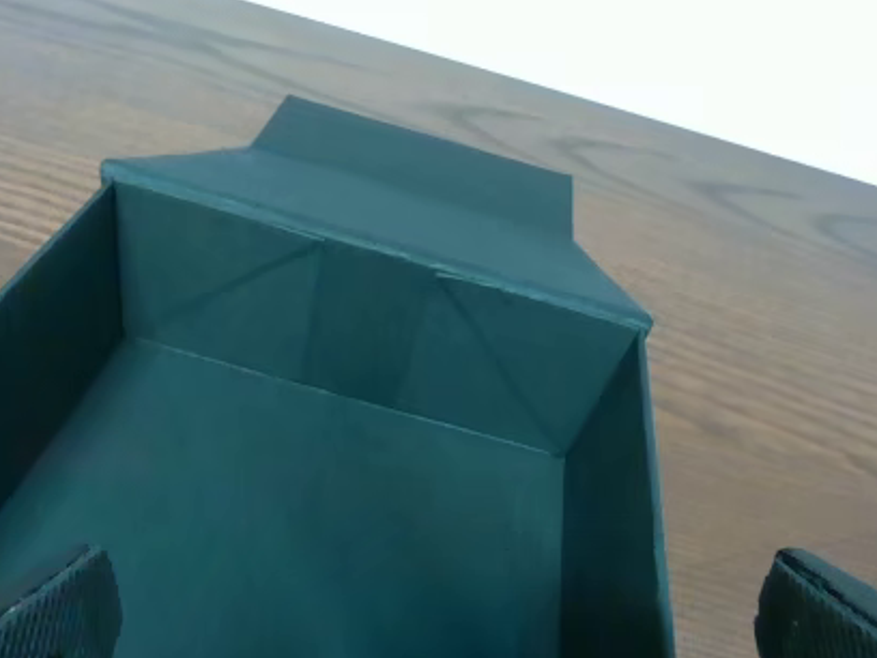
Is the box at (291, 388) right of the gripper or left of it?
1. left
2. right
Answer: 1. left
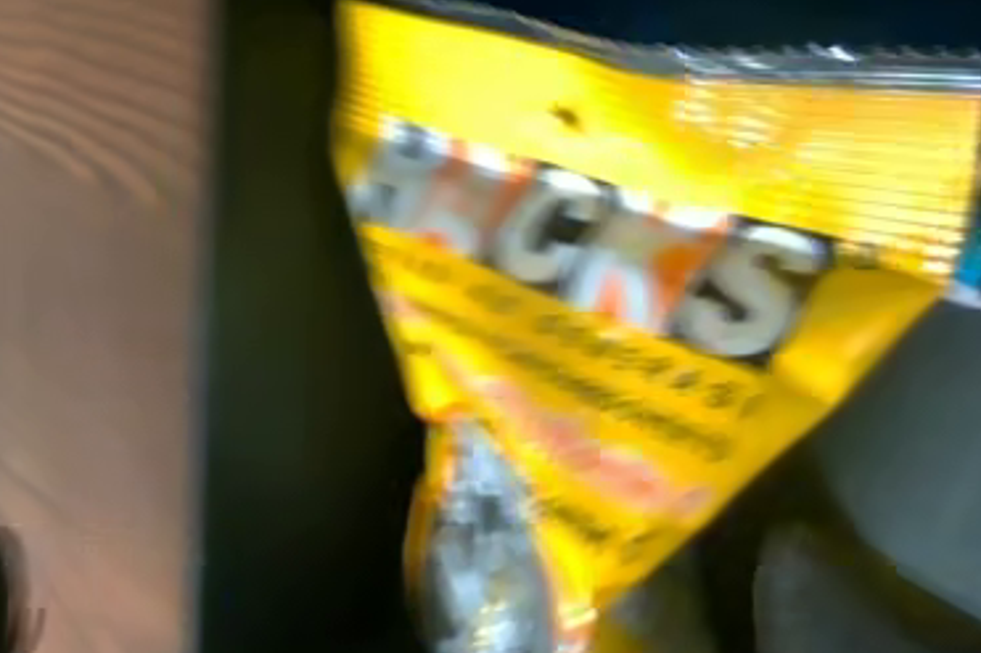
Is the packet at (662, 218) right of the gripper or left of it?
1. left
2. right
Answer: 2. right
